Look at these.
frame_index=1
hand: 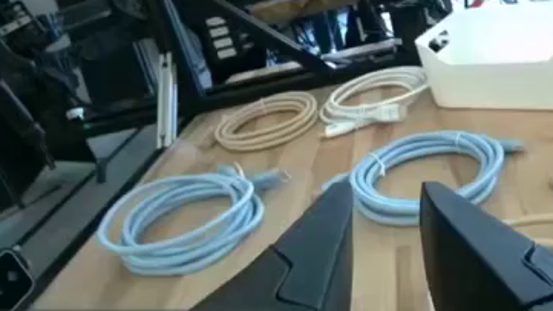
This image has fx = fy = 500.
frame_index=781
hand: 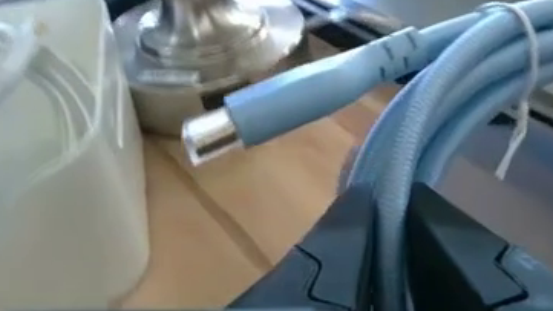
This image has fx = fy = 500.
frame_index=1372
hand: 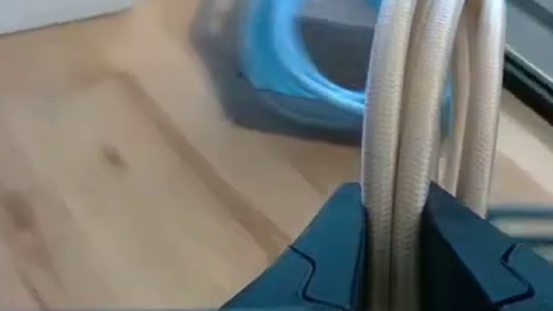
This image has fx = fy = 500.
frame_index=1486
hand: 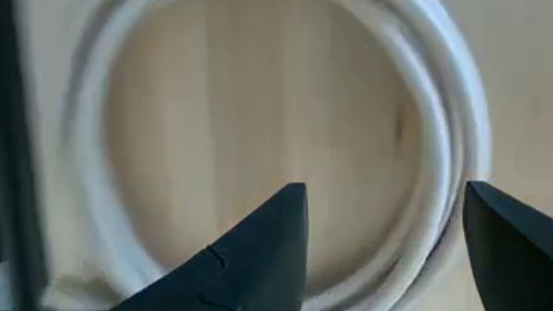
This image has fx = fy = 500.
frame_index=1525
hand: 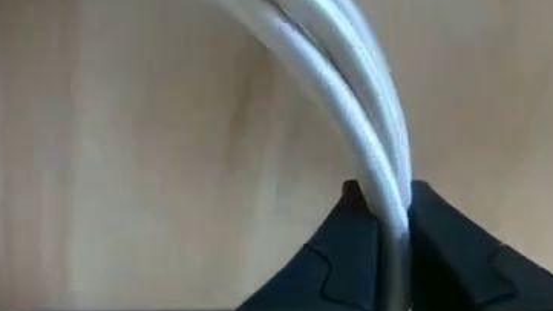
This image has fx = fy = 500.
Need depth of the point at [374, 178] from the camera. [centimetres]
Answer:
9.0cm.
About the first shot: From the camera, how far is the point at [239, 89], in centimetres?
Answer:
80.9cm.
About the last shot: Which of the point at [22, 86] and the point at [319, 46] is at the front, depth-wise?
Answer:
The point at [319, 46].
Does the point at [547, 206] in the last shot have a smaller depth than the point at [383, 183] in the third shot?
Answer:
No.
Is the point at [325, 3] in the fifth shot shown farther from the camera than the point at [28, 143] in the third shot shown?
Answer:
No.
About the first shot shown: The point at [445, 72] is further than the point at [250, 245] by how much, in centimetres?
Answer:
8.3cm.
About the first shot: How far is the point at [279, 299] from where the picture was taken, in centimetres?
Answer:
6.2cm.
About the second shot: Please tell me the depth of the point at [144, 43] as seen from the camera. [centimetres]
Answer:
29.9cm.
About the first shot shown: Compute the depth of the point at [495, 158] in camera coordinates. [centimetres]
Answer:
39.5cm.
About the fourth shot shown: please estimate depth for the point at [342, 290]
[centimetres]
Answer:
17.4cm.
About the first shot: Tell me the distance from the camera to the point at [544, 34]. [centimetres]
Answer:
52.4cm.
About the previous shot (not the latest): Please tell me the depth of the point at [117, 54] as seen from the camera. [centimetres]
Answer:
17.9cm.
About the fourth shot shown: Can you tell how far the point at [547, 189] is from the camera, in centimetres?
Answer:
14.3cm.
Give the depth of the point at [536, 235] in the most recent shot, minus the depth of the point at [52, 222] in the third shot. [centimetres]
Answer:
-23.6cm.
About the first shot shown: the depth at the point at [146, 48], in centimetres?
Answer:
91.7cm.
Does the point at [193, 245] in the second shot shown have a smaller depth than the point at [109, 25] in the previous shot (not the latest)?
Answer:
No.
